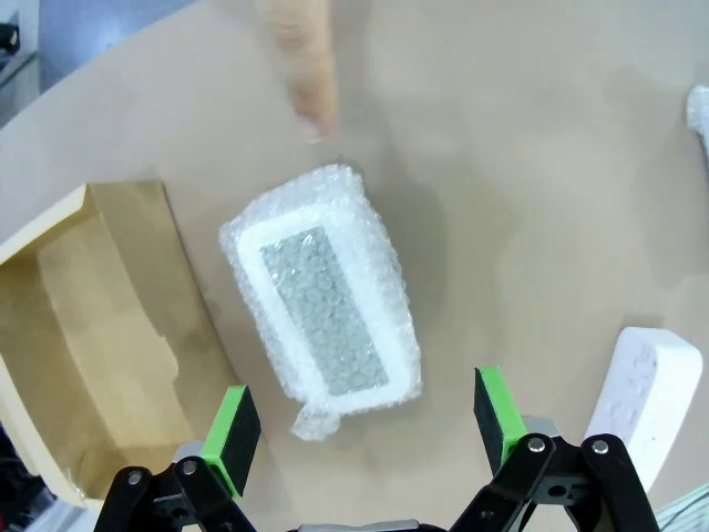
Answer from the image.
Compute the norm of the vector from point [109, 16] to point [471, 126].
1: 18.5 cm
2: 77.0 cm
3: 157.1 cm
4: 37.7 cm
3
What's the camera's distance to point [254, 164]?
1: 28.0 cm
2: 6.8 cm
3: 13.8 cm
1
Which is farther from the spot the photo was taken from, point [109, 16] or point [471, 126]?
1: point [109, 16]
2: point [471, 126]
1
